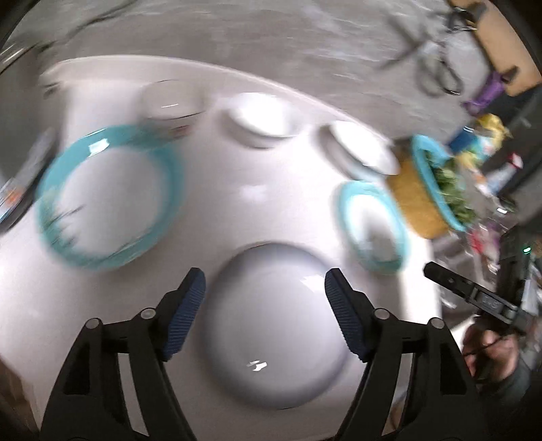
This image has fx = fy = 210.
- Let me know the depth of the large teal-rimmed plate at pixel <108, 197>.
- It's about 20.5 cm away.
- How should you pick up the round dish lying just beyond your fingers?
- Grip its rim gently, keep it level
- please estimate depth for the white plate at pixel <274, 326>
- Close to 21.7 cm.
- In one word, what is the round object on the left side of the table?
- Plate
- What's the range from the camera to the round white table at pixel <257, 190>?
- About 28.7 cm.
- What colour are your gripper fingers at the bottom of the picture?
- Black
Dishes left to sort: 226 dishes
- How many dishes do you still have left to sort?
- I have 226 dishes left to sort.
